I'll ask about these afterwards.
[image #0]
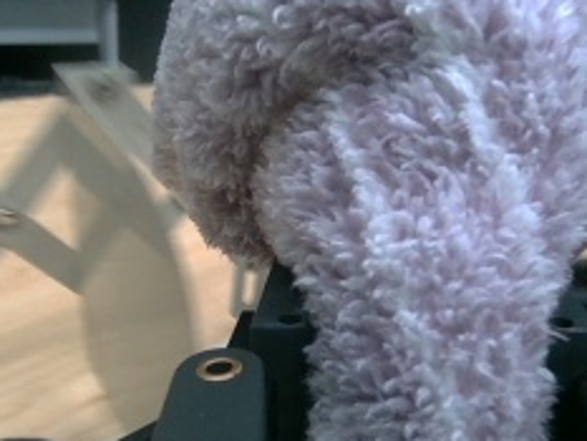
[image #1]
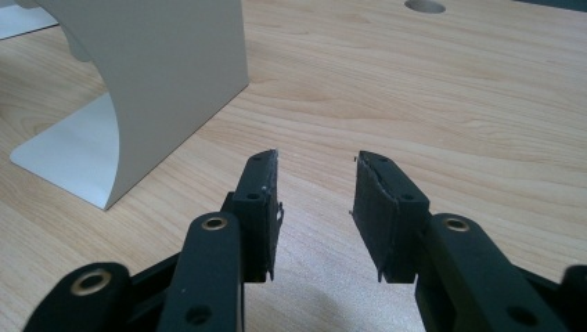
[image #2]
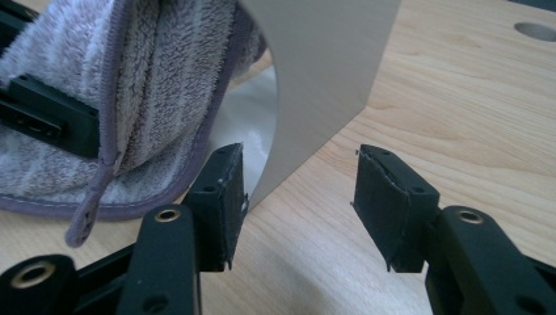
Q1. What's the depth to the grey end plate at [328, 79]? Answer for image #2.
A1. approximately 14.4 centimeters

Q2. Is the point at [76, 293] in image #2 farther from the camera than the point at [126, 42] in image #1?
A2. no

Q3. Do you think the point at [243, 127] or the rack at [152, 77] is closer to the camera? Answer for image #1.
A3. the rack at [152, 77]

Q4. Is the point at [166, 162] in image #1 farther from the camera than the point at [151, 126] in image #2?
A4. yes

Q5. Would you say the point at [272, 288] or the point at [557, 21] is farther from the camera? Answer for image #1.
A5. the point at [557, 21]

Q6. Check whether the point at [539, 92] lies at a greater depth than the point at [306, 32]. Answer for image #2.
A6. yes

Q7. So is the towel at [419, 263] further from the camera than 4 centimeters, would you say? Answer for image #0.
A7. yes

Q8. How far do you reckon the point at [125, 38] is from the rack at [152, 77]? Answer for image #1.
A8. approximately 2.3 centimeters

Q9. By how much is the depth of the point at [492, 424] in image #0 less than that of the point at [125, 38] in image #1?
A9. 7.3 centimeters

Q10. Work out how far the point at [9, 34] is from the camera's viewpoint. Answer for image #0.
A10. approximately 171.8 centimeters

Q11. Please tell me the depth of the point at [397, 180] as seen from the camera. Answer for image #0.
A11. approximately 6.9 centimeters

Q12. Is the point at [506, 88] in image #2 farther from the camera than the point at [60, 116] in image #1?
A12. yes

